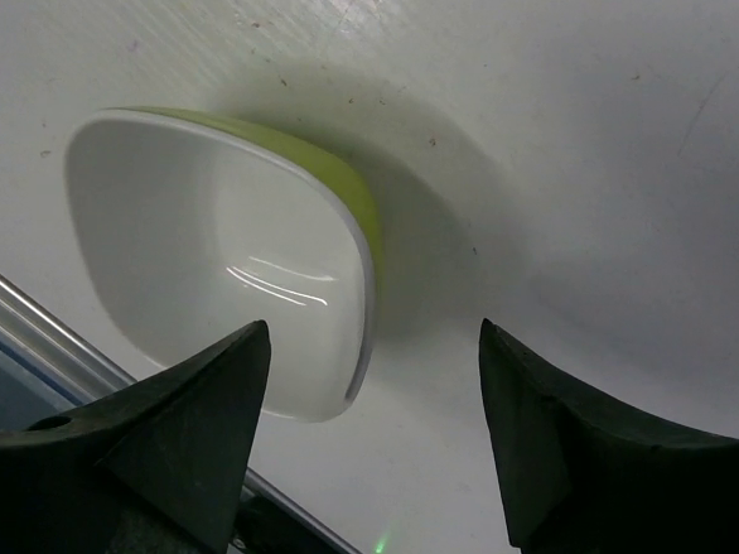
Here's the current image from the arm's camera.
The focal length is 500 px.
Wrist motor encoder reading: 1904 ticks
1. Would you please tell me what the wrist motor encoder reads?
The wrist motor encoder reads 1904 ticks.
2. In this photo, does the spot at pixel [641, 66] lie less than 0.08 meters from the point the shot was taken from? (Y/N)
N
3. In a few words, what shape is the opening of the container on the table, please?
A square with rounded corners
4. For this image, determine the depth of the spot at pixel [497, 131]. Report lengths in meters. Leave out the unit.
0.142
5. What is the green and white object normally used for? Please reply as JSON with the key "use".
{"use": "holding or serving food"}
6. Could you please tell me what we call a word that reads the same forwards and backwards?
A palindrome
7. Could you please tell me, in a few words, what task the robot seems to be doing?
Probably picking up a bowl
8. Which is more close to camera, the spot at pixel [206, 253] or the spot at pixel [677, 395]?
spot at pixel [677, 395]
9. So how far away from us is the square bowl at [217, 251] in this picture? Report lengths in meters. Leave out the unit.
0.205
